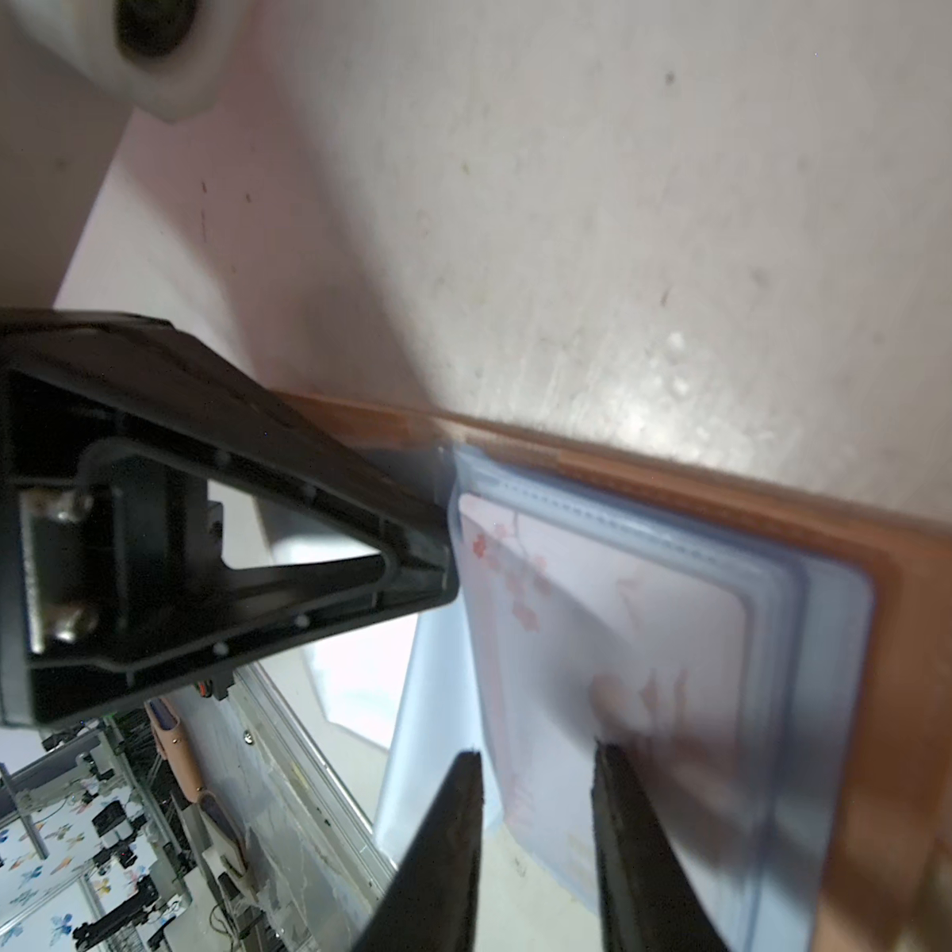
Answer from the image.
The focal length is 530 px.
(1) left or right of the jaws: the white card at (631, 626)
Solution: Right, I think.
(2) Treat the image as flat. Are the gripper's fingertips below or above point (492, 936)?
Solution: In the image, the gripper's fingertips are above point (492, 936).
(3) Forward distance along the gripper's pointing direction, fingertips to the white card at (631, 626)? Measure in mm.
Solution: Around 7 millimeters to go.
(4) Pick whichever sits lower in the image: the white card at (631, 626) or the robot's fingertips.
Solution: The robot's fingertips are lower in the image.
